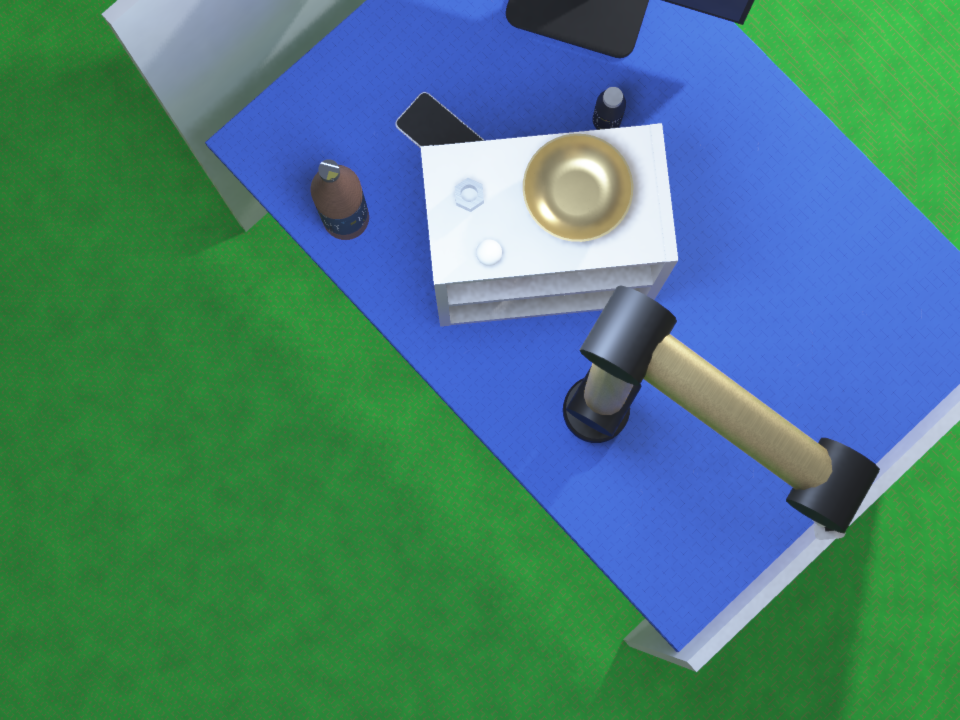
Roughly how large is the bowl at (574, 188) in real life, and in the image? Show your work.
Real size ~ 15.1 cm
Edge pixels: (522, 188), (632, 188)
Size in pixels = 632 - 522 = 110 px
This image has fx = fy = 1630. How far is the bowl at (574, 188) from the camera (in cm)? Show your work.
Distance = focal length * real size / size in pixels = 1630 * 15.1 / 110 = 223.8 cm
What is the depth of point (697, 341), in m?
2.597
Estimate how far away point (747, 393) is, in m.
1.896
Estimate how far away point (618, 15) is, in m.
2.662
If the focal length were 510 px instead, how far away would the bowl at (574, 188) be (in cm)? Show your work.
Distance = focal length * real size / size in pixels = 510 * 15.1 / 110 = 70.0 cm
